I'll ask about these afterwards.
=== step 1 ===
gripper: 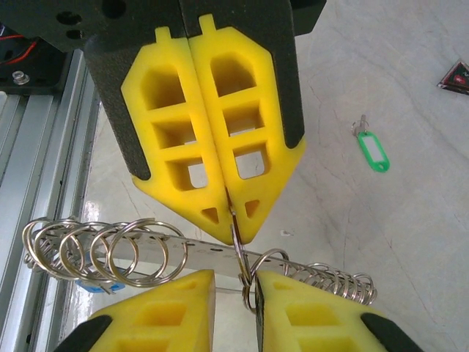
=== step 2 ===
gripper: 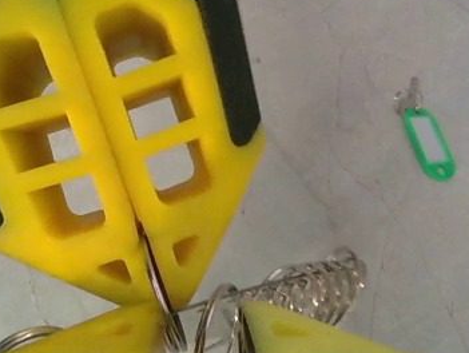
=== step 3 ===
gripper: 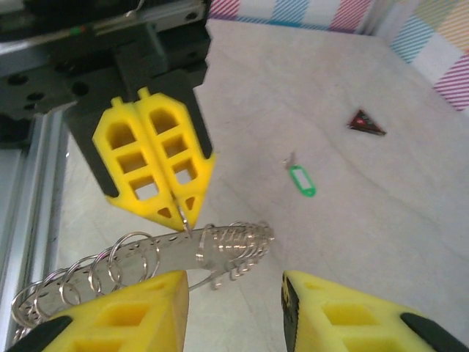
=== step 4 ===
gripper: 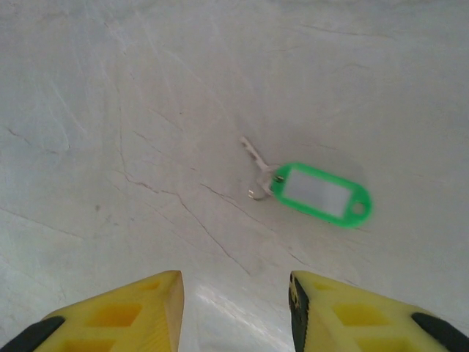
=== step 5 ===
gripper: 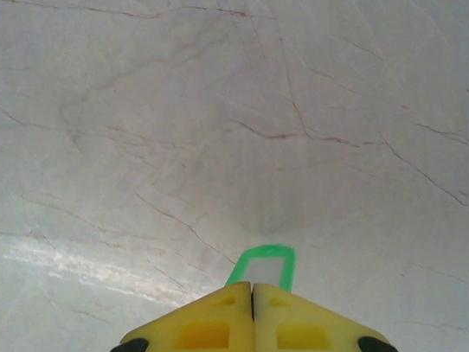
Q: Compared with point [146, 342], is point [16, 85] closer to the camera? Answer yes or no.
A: No
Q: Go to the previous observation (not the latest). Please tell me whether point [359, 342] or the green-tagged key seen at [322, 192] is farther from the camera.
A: The green-tagged key seen at [322, 192]
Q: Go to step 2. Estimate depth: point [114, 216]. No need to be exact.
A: Around 9 centimeters
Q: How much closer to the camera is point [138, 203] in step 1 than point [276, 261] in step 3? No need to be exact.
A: 5 centimeters
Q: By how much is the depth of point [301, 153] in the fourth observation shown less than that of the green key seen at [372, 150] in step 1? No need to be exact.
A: 14 centimeters
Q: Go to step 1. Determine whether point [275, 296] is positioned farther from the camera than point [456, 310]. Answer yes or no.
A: No
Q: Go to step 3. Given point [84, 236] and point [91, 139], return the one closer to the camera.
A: Point [91, 139]
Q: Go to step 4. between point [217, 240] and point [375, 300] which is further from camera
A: Point [217, 240]
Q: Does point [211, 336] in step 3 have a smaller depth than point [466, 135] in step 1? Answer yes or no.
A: Yes
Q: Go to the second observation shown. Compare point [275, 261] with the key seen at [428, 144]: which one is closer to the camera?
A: Point [275, 261]
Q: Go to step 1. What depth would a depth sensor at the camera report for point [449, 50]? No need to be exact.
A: Around 40 centimeters
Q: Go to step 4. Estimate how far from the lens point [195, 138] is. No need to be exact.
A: Around 16 centimeters
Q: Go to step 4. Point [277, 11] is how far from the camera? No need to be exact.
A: Around 15 centimeters
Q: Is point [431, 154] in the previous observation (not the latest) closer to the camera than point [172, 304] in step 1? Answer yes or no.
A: No
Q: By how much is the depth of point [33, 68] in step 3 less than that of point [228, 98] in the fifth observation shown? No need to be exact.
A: 4 centimeters
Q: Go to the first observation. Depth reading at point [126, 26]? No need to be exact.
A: Around 7 centimeters
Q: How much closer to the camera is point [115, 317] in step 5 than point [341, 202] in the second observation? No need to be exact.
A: 13 centimeters
